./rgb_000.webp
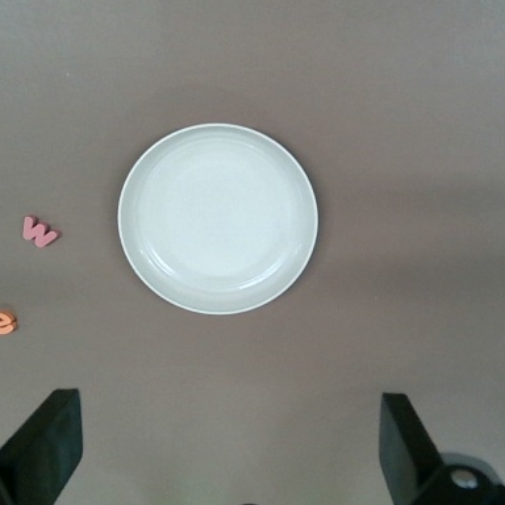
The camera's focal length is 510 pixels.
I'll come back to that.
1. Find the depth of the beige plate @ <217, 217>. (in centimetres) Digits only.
52.4
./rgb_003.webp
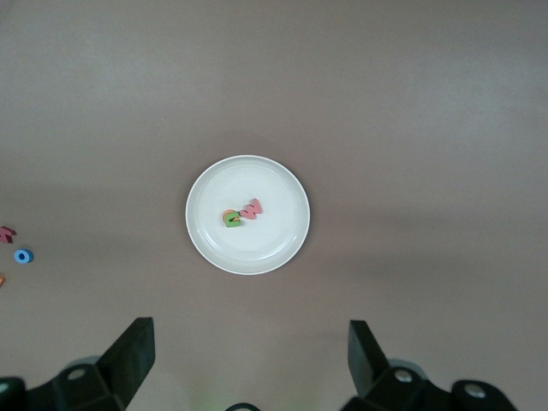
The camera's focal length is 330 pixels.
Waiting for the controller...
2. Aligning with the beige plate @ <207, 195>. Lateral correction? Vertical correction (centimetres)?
9.6 left; 3.4 up
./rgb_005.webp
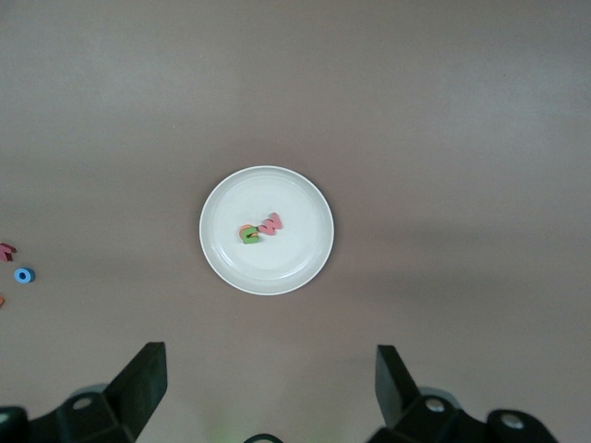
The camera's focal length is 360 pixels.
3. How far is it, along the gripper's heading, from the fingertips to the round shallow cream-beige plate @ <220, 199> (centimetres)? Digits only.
37.2
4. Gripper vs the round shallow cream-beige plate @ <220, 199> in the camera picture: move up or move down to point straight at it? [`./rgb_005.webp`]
up
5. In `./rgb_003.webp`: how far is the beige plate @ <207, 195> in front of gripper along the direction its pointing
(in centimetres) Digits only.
38.0
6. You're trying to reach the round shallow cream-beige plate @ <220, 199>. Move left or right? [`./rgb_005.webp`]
left
